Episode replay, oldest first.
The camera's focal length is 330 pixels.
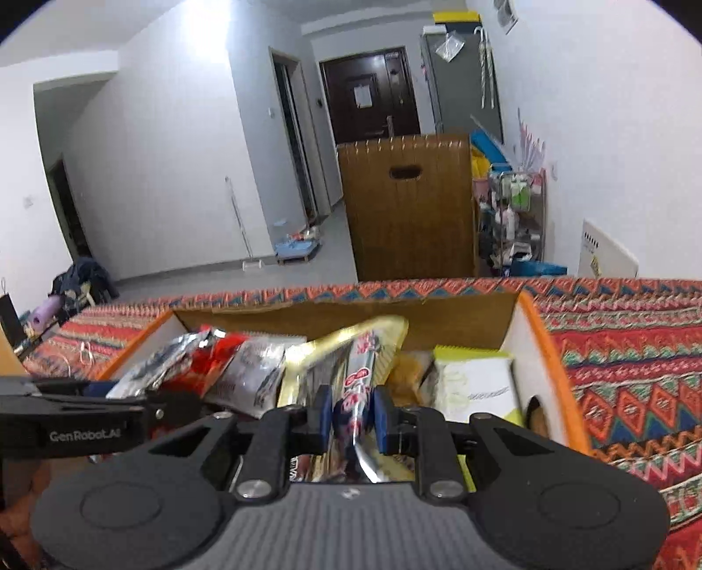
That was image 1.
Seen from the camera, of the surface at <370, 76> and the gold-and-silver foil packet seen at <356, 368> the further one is the surface at <370, 76>.
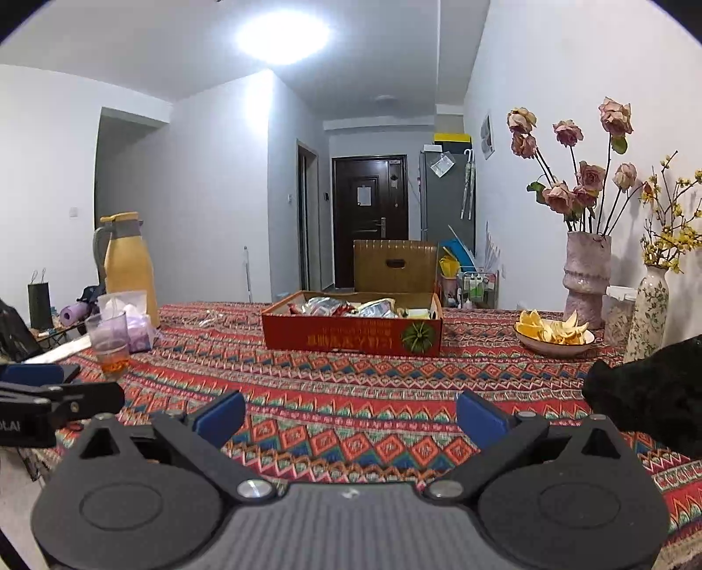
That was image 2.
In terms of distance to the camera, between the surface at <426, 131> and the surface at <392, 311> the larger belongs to the surface at <426, 131>.
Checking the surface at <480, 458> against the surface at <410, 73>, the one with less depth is the surface at <480, 458>.
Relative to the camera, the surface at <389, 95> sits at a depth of 341.4 centimeters.
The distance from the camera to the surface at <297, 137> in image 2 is 348.3 centimeters.
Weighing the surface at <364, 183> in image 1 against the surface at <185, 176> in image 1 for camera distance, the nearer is the surface at <364, 183> in image 1.
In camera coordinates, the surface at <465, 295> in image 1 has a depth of 24.0 centimeters.
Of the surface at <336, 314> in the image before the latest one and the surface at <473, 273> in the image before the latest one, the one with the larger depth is the surface at <473, 273> in the image before the latest one.
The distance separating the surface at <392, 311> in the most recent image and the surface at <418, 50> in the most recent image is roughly 301.3 centimeters.
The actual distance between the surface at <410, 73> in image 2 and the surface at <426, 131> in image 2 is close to 162.8 centimeters.
